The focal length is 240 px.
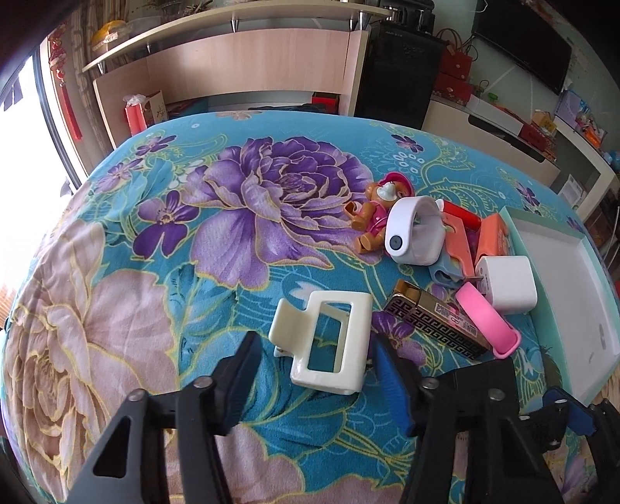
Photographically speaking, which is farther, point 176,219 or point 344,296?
point 176,219

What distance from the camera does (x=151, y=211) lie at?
6.89 inches

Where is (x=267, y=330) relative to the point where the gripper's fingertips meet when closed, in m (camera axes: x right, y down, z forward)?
(-0.028, -0.001, 0.007)

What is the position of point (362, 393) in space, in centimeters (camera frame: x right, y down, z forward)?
(2.6, 6.7, 11.9)

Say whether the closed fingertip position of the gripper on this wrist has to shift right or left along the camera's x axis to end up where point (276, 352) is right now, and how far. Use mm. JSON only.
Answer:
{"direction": "left", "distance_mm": 21}

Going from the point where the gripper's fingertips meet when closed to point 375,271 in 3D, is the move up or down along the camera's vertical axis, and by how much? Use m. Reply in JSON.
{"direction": "up", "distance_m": 0.036}

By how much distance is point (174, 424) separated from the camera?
6.1cm

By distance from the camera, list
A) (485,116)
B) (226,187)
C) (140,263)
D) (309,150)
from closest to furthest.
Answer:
(140,263)
(226,187)
(309,150)
(485,116)

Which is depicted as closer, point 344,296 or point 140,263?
point 344,296

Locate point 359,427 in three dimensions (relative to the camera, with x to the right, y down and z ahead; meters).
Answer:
(0.024, 0.083, 0.107)

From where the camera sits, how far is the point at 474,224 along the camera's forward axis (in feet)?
0.636

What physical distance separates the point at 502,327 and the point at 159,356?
20.9 centimetres

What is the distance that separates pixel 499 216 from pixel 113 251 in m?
0.356

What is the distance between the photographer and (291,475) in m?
0.091

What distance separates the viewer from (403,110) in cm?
94.6

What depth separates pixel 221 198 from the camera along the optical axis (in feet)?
0.637

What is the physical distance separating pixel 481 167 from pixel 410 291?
30.6 centimetres

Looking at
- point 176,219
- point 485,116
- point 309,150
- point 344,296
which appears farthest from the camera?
point 485,116

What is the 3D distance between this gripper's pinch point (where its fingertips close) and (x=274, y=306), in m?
0.032

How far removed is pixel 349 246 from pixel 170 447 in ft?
0.609

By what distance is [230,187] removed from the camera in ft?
0.668

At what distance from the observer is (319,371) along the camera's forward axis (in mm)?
102

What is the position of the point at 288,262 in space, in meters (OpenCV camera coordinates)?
(-0.018, -0.008, 0.165)

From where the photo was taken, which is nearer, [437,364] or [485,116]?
[437,364]

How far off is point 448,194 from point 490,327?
0.595 ft

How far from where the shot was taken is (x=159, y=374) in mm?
112

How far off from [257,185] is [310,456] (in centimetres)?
21.5
